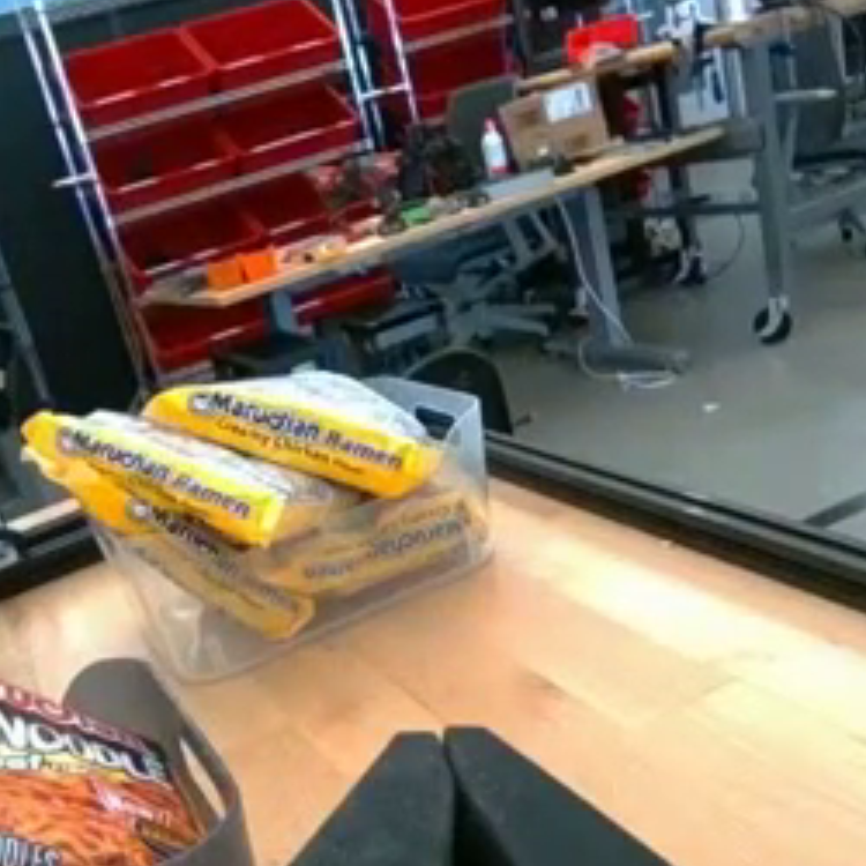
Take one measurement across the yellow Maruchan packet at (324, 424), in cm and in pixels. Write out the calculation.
Actual span ~ 12.1 cm
Endpoints: (196, 384), (437, 460)
Span in the image = sqrt((437 - 196)**2 + (460 - 384)**2) = 253 px
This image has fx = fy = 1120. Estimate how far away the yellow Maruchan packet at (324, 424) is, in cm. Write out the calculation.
Distance from the camera = focal length * actual span / span in the image = 1120 * 12.1 / 253 = 53.6 cm
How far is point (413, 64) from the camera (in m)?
4.680
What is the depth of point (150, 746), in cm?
35.3
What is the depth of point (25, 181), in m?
4.413
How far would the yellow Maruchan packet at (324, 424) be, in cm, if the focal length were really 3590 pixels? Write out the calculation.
Distance from the camera = focal length * actual span / span in the image = 3590 * 12.1 / 253 = 171.7 cm
